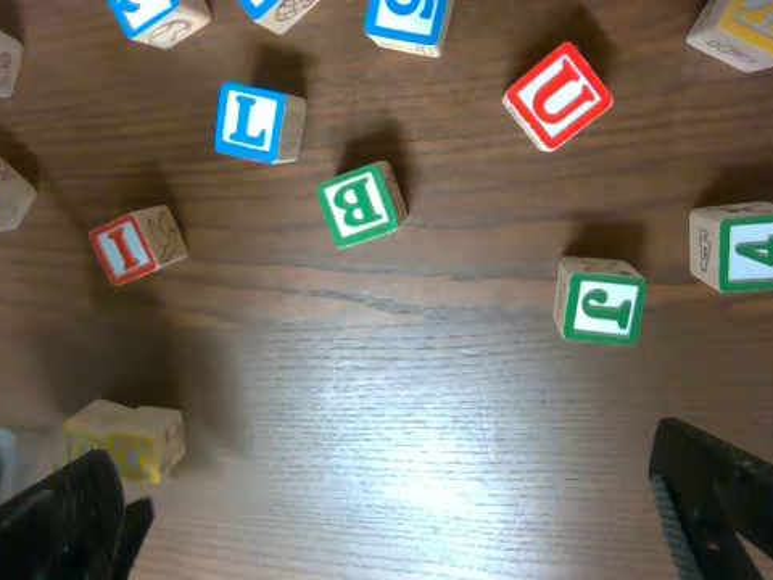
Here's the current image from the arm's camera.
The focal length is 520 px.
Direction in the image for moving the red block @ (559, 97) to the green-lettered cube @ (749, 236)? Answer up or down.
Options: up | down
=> down
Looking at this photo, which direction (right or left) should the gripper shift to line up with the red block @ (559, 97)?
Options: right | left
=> right
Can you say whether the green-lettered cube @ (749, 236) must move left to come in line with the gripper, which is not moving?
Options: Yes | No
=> Yes
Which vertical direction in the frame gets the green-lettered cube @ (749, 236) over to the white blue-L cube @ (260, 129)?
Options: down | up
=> up
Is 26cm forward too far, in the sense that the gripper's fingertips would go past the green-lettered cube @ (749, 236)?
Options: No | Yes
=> Yes
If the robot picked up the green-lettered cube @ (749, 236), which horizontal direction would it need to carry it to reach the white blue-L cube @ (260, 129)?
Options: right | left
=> left
